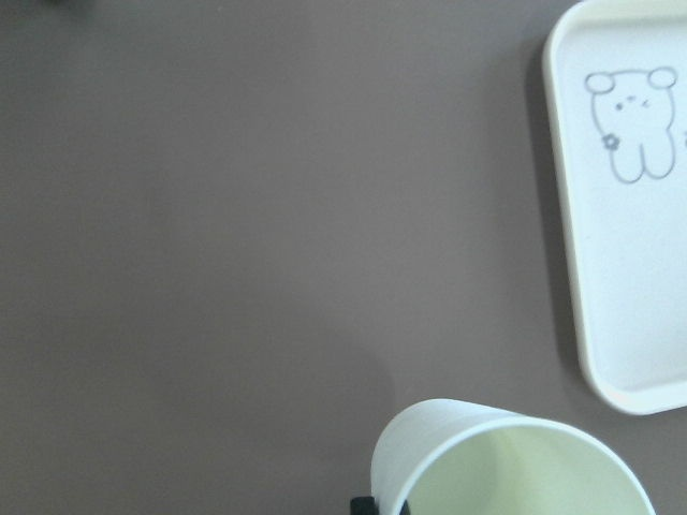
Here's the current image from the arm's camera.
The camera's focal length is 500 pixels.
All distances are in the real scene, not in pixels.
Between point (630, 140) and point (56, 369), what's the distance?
The distance is about 32.6 cm.
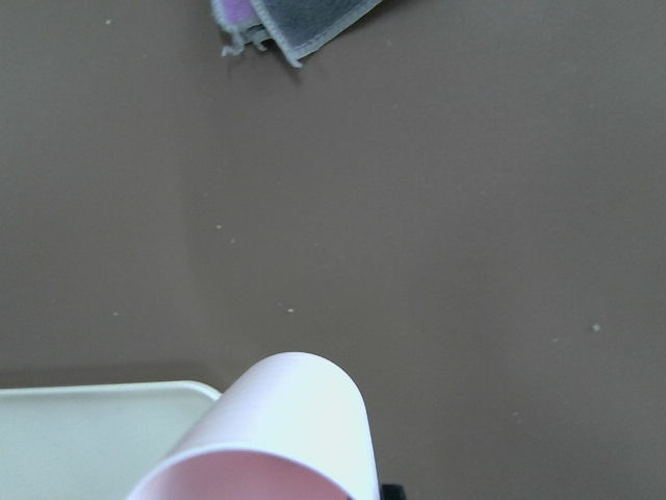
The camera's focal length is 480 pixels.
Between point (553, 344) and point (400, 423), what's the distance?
The distance is about 8.6 cm.
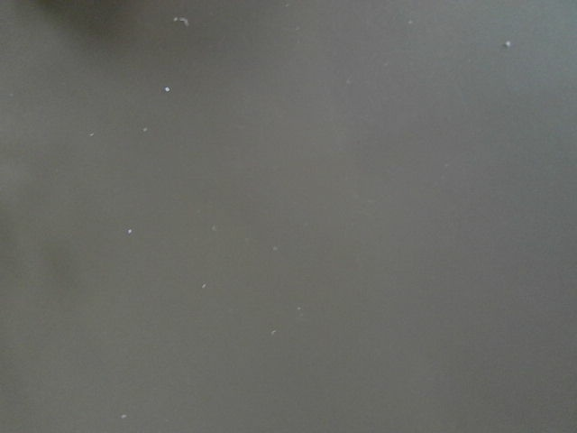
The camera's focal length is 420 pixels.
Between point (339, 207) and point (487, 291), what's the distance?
The distance is about 12.6 cm.
